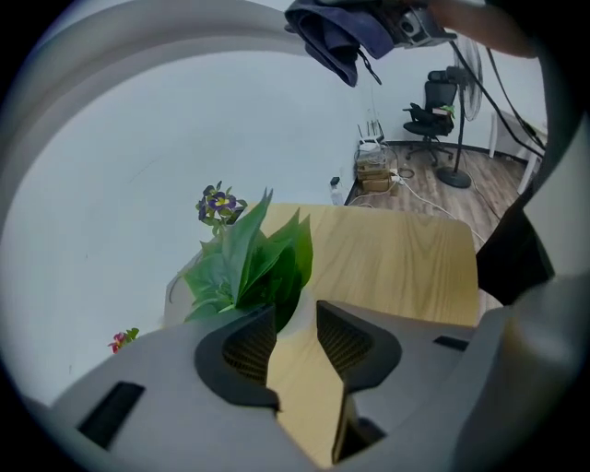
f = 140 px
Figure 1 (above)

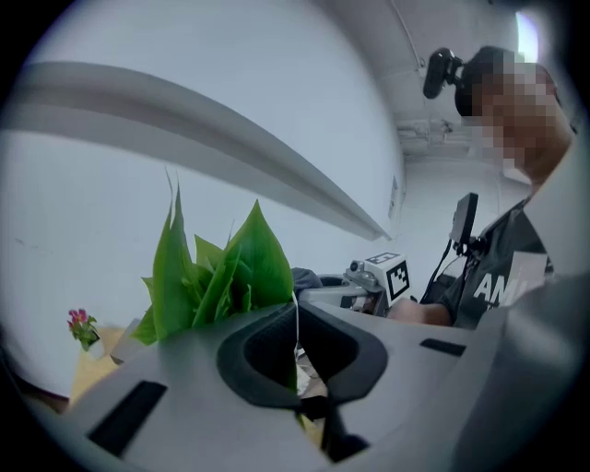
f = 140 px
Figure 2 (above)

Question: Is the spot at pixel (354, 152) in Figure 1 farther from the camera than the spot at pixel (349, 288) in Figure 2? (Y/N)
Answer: Y

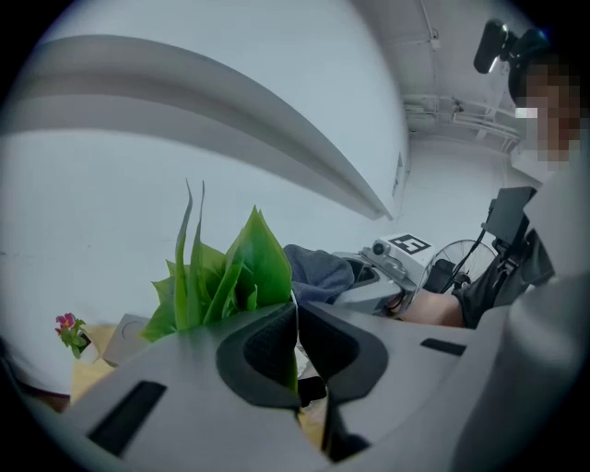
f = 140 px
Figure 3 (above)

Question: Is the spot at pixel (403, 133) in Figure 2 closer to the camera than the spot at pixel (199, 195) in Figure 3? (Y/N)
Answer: N

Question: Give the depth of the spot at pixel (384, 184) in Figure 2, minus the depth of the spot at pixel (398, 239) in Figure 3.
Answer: 98.8 centimeters

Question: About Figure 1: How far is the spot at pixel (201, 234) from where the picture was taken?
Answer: 39.3 centimeters

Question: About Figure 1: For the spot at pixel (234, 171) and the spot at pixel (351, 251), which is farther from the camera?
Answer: the spot at pixel (234, 171)

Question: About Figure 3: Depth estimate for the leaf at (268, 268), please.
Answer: 10.6 centimeters

